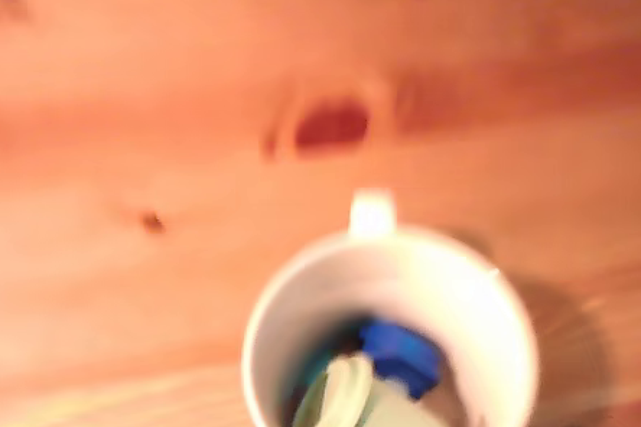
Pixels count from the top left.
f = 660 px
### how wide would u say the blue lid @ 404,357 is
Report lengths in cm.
About 2.0 centimetres across.

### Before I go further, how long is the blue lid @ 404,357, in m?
About 0.034 metres, I think.

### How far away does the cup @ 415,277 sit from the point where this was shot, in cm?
The cup @ 415,277 sits about 21.3 centimetres away.

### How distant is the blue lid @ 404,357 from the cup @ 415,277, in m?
It's about 0.030 metres.

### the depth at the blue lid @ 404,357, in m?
Estimated at 0.226 metres.

